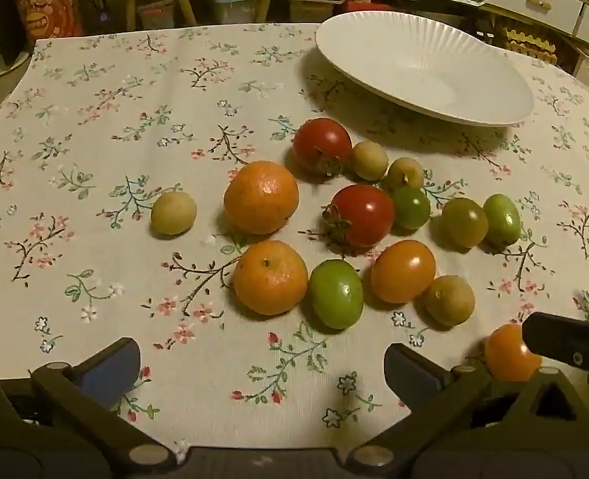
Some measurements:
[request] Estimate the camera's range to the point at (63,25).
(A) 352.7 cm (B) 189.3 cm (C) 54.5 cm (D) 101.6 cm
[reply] D
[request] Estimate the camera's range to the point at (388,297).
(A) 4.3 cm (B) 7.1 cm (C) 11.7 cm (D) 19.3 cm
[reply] D
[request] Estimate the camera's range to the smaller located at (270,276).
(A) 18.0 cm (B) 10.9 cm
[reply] A
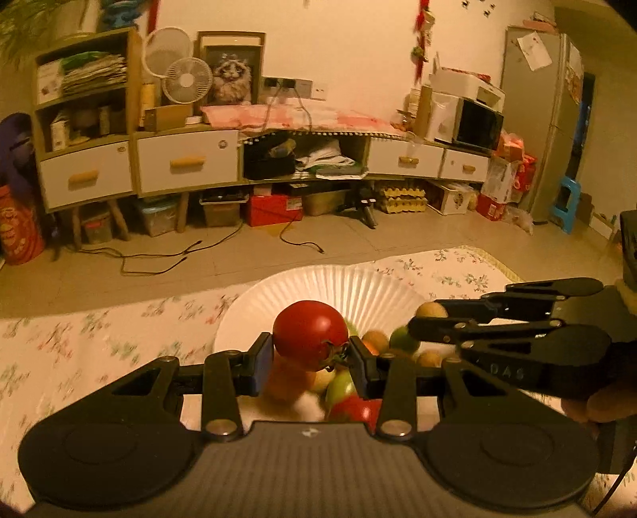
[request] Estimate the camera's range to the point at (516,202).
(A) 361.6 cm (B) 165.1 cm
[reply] B
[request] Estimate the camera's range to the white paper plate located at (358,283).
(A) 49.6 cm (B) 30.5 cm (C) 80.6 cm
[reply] B
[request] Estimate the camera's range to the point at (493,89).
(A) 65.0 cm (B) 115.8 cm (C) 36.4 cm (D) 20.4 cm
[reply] B
